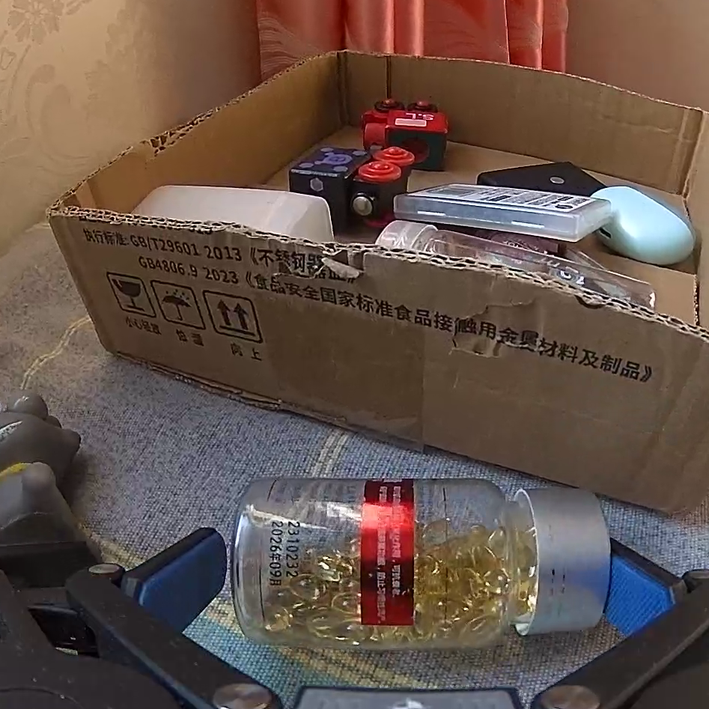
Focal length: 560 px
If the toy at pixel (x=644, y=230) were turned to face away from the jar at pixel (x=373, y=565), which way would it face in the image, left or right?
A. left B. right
B
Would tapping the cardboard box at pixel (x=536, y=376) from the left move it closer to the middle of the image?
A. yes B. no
B
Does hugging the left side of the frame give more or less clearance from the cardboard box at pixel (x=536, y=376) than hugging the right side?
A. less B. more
B
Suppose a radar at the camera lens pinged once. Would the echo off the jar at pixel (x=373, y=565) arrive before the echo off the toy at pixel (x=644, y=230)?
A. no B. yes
B
